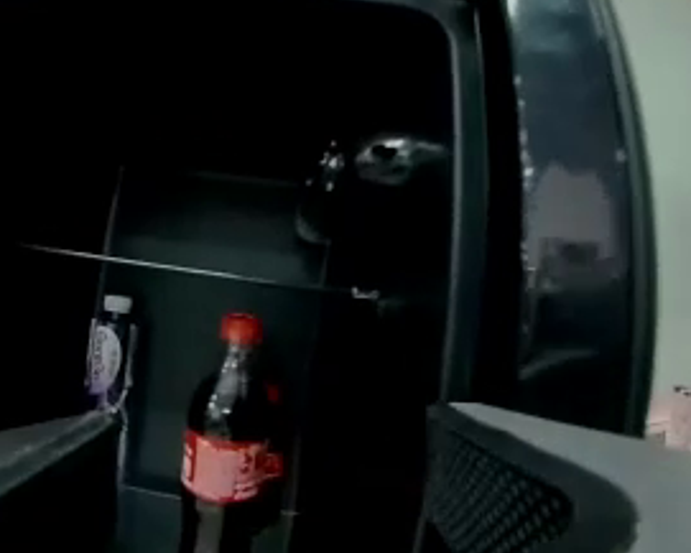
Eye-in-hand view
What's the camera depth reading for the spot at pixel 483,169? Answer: about 17.3 centimeters
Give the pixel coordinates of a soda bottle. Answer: 225,462
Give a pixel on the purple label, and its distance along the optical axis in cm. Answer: 110,347, 38.1 centimeters
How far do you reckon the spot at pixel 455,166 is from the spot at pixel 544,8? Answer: about 7.8 centimeters
